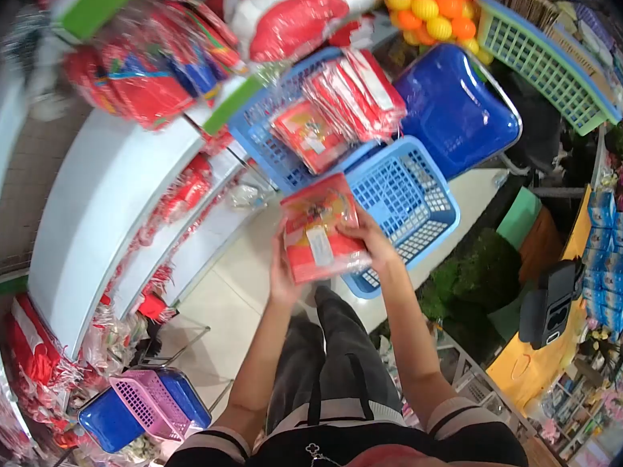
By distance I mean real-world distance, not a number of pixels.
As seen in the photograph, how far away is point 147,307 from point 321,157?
1.23 meters

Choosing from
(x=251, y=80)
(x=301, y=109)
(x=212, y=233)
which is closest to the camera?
(x=251, y=80)

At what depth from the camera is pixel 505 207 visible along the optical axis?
1.13 m

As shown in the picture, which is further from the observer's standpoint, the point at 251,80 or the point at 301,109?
the point at 301,109

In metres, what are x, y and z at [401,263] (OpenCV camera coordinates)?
(0.154, 0.051, 0.405)

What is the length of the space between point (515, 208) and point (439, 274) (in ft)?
2.08

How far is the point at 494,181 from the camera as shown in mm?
1195

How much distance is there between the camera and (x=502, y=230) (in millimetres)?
1087

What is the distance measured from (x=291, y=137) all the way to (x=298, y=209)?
1.077 ft

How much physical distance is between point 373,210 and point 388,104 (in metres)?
0.34

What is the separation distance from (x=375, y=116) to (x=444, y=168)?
30.4 cm

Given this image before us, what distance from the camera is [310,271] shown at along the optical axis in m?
0.40

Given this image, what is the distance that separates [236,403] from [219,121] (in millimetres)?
508

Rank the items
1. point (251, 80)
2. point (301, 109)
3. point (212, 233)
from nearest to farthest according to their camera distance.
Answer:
point (251, 80) < point (301, 109) < point (212, 233)

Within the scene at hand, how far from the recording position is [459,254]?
1.18 meters

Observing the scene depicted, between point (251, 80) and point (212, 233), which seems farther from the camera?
point (212, 233)

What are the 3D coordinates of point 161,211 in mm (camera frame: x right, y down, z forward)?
(-443, -67, 635)

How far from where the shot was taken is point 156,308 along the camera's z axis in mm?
1182

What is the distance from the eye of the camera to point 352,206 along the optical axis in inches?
17.32

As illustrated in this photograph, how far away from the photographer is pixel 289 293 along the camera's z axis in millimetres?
430

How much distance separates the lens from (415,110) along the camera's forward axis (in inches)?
24.40

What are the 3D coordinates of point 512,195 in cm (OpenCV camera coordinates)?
(123.2, -24.0, 112.6)
